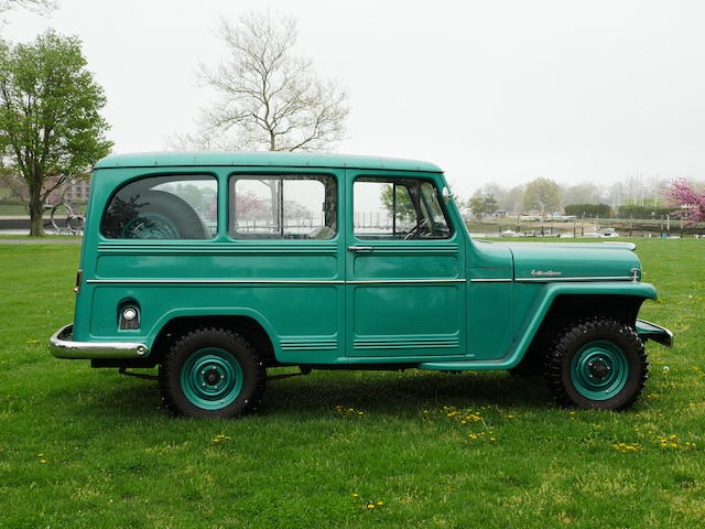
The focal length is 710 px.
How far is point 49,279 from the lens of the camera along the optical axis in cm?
1870

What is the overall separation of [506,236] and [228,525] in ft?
197

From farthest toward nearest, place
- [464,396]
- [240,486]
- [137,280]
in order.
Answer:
[464,396]
[137,280]
[240,486]

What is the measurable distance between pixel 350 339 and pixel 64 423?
255cm

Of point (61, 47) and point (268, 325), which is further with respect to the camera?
point (61, 47)

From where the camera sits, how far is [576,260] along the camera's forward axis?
6.29 m

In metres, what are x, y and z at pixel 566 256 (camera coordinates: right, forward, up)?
(1.90, 6.31, 0.07)

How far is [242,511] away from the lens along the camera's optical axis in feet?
14.0

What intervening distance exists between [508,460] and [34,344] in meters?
7.23

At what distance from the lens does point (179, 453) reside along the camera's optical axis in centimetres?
523

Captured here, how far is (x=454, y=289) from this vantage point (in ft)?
19.9

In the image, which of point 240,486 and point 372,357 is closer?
point 240,486

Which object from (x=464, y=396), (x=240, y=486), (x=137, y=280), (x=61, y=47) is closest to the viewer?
(x=240, y=486)

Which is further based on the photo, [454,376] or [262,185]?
[454,376]

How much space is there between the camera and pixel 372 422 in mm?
5984

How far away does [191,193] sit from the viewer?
19.6 feet

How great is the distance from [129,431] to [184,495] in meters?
1.42

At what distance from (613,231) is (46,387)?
72.4 meters

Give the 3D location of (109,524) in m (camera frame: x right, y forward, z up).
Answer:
(-1.40, 4.11, -1.50)

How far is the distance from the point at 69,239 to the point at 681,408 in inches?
1591

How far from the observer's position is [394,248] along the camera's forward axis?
598cm

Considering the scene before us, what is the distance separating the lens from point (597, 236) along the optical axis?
213 feet

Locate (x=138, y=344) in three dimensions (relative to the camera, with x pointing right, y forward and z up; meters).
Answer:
(-1.71, 5.68, -0.64)
